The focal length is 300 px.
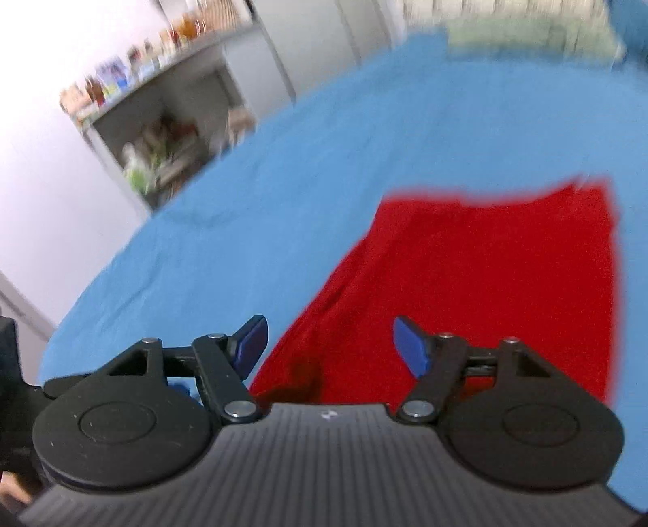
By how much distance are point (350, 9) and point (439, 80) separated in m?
0.92

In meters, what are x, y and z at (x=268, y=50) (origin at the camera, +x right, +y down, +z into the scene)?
(-0.203, -0.696, 0.842)

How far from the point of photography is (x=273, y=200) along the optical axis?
381 millimetres

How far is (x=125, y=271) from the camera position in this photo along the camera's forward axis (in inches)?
15.24

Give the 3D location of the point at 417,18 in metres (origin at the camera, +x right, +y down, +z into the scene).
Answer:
(0.422, -1.119, 1.055)

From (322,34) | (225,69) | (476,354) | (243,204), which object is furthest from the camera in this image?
(322,34)

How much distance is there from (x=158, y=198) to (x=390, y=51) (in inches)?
41.21

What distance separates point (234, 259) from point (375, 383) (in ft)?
0.69

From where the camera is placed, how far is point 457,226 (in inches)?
9.48

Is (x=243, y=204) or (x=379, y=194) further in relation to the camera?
(x=243, y=204)

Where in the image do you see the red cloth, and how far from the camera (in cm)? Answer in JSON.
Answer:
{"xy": [486, 276], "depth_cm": 19.7}

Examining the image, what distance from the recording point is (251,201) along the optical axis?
397 millimetres

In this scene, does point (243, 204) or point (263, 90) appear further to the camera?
point (263, 90)

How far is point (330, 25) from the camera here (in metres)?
1.02

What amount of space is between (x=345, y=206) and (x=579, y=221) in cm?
23.9

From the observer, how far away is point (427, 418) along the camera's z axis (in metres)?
0.05

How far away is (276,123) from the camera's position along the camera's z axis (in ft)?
2.08

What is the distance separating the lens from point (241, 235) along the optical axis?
0.34 m
